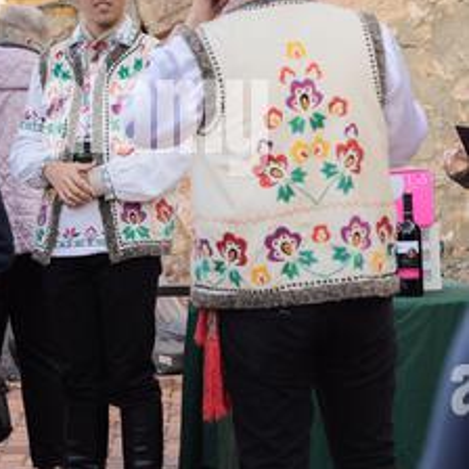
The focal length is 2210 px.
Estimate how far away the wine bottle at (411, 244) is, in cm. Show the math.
Endpoints: (407, 192), (411, 297)
Physical span ≈ 34.0 cm
Span in the image = √((411 − 407)² + (297 − 192)²) = 105 px
Depth = focal length × physical span ÷ span in the image = 2210 × 34.0 ÷ 105 = 715.6 cm
